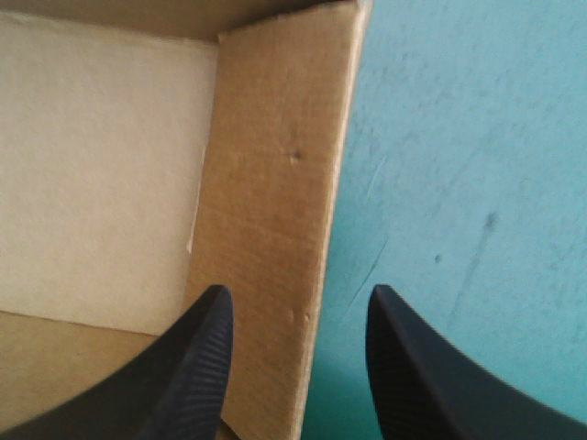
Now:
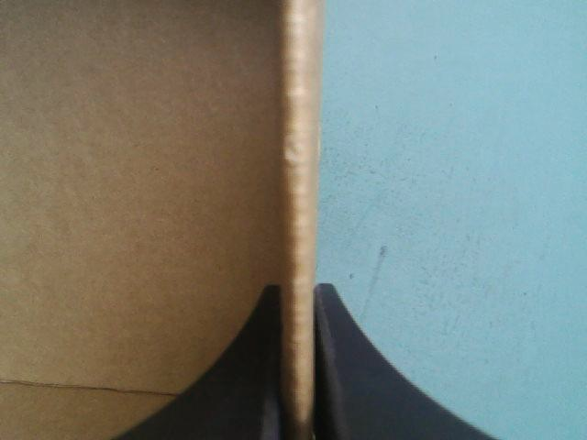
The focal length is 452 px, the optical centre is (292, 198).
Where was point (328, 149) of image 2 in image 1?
[410, 50]
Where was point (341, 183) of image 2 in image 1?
[429, 110]
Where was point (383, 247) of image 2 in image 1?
[491, 216]
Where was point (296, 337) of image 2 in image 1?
moved
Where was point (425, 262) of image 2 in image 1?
[557, 237]
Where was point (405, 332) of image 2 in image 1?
[516, 340]
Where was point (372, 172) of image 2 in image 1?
[483, 89]
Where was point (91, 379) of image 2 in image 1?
out of view
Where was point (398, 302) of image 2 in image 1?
[508, 298]
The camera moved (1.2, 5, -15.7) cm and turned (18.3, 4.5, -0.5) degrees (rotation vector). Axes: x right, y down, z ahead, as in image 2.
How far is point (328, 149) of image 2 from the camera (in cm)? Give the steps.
Match in image 1: (410, 50)
Lens distortion: small
Corrected for the turn = (410, 50) rotated by (-18.3, -4.5, 0.5) degrees = (368, 201)
Shift in y = 201 − 149 = 52 px
Pixels from centre = 201 − 198 = 3 px
Depth = (focal length × move down − pixels from centre × move ahead) / shift = (452 × 5 − 3 × (-15.7)) / 52 = (2260 − (-47.1)) / 52 = 2307.1 / 52 = 44.4 cm
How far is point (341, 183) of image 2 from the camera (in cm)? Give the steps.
Match in image 1: (429, 110)
Lens distortion: small
Corrected for the turn = (429, 110) rotated by (-18.3, -4.5, 0.5) degrees = (390, 257)
Shift in y = 257 − 183 = 74 px
Pixels from centre = 257 − 198 = 59 px
Depth = (focal length × move down − pixels from centre × move ahead) / shift = (452 × 5 − 59 × (-15.7)) / 74 = (2260 − (-926.3)) / 74 = 3186.3 / 74 = 43.1 cm
